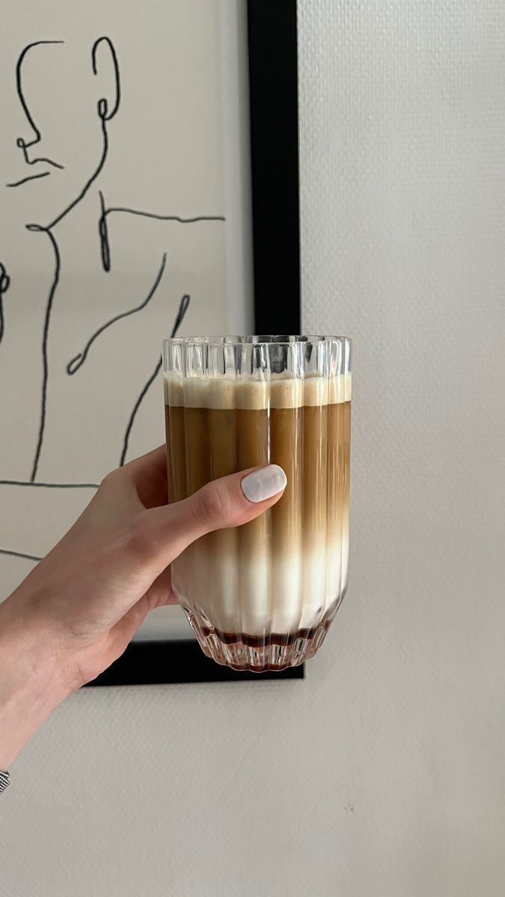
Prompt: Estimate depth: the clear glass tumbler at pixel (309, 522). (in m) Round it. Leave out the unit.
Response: 0.38

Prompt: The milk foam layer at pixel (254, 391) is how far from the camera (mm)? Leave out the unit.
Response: 367

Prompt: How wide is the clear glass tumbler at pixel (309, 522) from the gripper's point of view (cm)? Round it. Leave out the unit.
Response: 7

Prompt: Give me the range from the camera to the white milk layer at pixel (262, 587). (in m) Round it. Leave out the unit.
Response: 0.38

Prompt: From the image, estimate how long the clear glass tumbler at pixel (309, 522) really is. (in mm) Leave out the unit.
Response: 127

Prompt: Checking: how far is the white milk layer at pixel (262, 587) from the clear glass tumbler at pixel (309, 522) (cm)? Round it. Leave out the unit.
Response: 3

